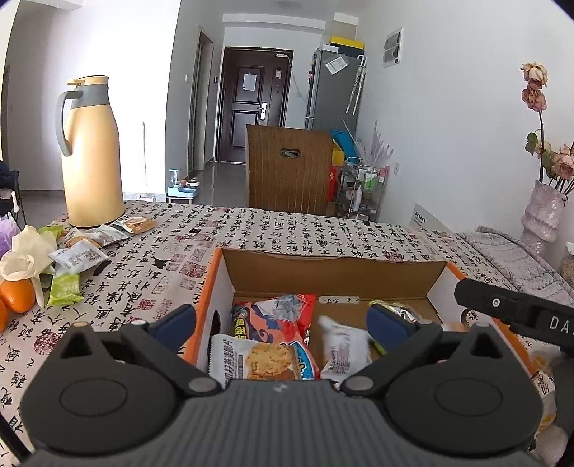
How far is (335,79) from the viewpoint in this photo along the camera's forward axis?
250.3cm

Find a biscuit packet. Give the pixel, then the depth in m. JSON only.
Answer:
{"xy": [257, 357], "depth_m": 0.203}

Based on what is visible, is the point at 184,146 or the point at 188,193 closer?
the point at 188,193

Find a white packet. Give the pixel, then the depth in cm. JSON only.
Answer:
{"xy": [343, 350], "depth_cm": 23.3}

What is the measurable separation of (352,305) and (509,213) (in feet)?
2.897

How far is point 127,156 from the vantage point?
234.6 cm

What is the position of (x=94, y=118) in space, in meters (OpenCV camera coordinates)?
(-0.358, -0.233, 0.381)

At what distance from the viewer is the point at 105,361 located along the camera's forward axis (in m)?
0.058

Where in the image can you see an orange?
[18,295]

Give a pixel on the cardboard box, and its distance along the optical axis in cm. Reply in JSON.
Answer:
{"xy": [334, 268], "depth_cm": 32.8}

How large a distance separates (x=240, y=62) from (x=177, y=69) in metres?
2.035

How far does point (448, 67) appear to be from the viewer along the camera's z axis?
1035 millimetres

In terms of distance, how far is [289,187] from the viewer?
1129mm

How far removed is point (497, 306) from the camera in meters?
0.119

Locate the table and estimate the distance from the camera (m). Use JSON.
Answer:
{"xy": [273, 230], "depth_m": 0.533}

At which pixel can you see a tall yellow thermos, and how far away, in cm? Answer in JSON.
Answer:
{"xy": [92, 155], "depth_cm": 40.1}

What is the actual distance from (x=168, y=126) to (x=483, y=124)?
2.603m

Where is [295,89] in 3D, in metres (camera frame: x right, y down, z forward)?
(0.223, -2.539, 4.009)

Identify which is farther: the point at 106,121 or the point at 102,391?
the point at 106,121

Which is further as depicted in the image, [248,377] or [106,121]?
[106,121]

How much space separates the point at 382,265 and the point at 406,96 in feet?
5.952

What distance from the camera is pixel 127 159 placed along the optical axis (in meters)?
2.363

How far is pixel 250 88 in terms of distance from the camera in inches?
158.11
